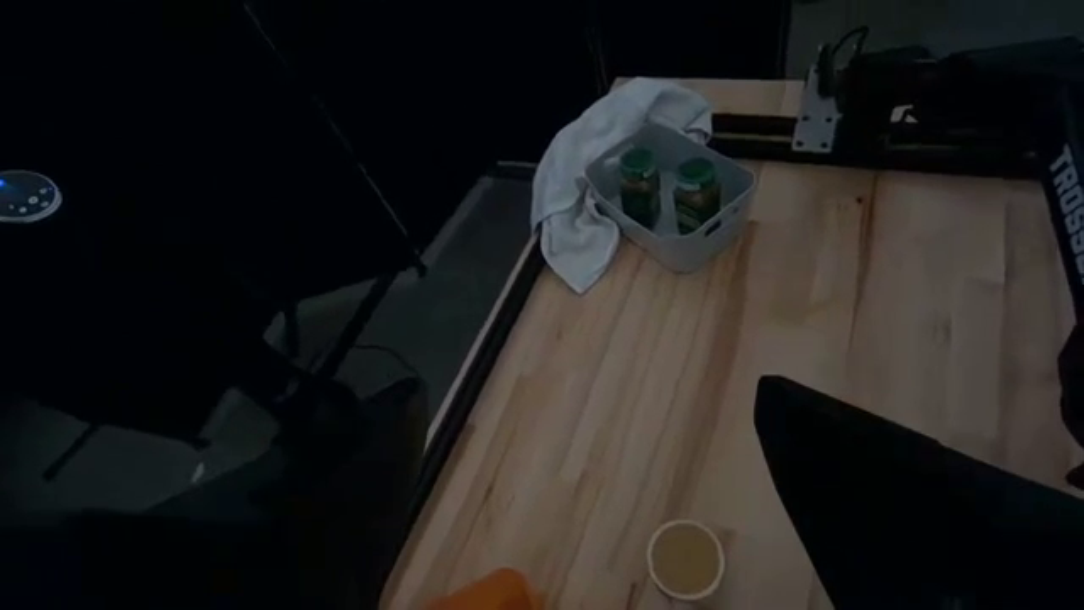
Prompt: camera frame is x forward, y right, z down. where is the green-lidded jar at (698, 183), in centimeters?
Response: (64.9, 18.0, -15.0)

